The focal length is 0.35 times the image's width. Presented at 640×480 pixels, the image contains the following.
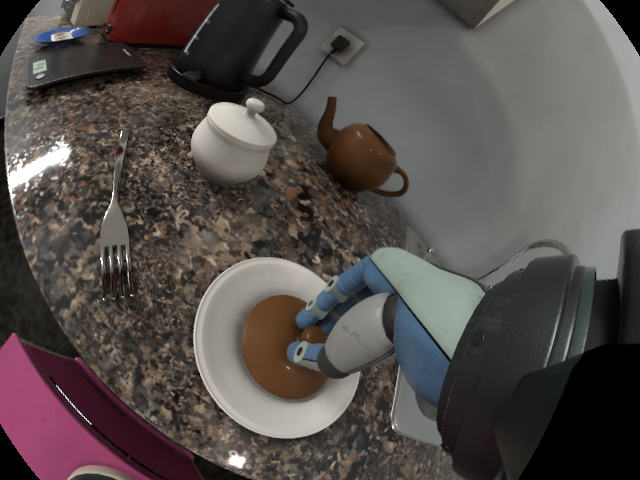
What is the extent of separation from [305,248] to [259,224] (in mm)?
61

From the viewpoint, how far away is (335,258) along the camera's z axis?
0.929 feet

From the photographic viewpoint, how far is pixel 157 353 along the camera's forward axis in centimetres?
10.3

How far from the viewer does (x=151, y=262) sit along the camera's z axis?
13.2 cm

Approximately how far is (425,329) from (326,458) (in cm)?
17.5

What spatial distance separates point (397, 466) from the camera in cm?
14.5

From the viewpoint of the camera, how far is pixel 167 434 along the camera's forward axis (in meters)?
0.07

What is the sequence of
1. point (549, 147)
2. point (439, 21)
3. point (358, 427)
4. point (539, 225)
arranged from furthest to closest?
point (539, 225)
point (549, 147)
point (439, 21)
point (358, 427)

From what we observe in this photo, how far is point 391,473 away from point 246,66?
2.023ft

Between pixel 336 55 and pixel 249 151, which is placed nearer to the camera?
pixel 249 151

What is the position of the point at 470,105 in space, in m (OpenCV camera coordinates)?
(0.367, -0.328, 0.384)

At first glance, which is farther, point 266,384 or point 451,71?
point 451,71

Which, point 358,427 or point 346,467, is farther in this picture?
point 358,427

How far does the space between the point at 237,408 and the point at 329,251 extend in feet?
0.69

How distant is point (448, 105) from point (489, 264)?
49.2 centimetres

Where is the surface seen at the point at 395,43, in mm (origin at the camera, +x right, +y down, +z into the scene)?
(183, -475, 367)

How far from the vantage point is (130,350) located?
9.1 centimetres

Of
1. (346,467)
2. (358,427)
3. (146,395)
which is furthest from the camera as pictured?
(358,427)

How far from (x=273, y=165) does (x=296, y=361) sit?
0.27m

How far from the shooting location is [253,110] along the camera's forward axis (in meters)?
0.18

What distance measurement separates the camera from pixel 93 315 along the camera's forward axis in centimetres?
8.3

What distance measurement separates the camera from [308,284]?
0.674 ft

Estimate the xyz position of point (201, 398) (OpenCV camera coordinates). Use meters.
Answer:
(-0.078, 0.104, 0.105)
